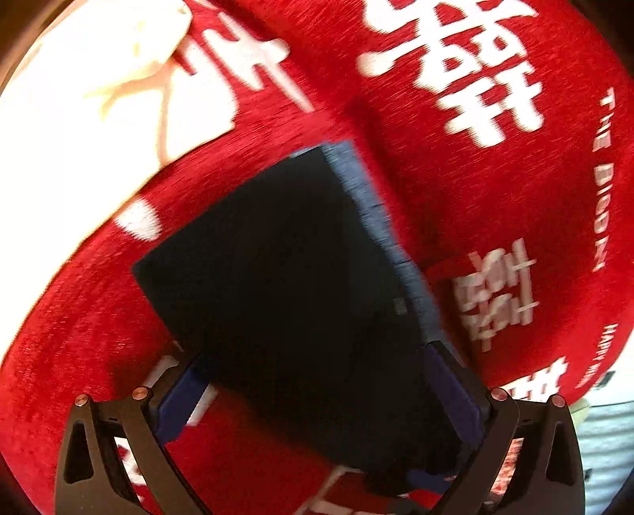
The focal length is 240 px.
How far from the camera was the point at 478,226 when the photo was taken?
0.764ft

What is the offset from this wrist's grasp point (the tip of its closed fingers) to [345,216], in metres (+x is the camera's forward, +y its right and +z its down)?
(0.041, 0.020, -0.073)

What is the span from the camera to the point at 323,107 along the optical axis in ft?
0.726

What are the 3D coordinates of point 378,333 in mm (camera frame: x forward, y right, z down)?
(182, 46, 50)

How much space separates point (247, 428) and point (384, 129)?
0.898ft

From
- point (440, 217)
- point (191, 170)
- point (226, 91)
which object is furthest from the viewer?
point (440, 217)

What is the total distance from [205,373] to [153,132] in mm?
126

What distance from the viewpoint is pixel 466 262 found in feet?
0.886

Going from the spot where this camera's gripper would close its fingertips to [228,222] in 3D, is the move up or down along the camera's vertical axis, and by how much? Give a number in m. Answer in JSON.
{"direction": "up", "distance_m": 0.060}

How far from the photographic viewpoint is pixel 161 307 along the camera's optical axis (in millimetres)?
97

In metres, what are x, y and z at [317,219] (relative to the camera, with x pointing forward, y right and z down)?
(0.156, 0.000, -0.033)

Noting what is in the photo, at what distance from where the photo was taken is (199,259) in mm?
109

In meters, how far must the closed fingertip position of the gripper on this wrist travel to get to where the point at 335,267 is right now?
0.049

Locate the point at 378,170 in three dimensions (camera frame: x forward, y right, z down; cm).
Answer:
(26.0, 7.0, -11.4)

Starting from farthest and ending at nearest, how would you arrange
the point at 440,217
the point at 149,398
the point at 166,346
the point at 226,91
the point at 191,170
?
the point at 440,217 → the point at 226,91 → the point at 191,170 → the point at 166,346 → the point at 149,398

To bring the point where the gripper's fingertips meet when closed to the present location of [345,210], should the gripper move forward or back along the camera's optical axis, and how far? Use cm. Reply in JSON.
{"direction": "forward", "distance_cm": 4.2}

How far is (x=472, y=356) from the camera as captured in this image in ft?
1.245

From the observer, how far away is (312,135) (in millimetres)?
201

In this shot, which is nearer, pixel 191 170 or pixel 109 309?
pixel 109 309

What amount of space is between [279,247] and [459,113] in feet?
0.656

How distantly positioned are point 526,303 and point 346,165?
0.346 meters

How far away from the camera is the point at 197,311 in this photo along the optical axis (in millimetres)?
104

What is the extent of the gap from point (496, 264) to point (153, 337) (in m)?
0.375

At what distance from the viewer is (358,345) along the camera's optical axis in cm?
16.7

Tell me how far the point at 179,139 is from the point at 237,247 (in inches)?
2.94

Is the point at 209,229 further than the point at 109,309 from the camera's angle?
Yes

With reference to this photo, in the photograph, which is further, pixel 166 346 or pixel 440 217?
pixel 440 217
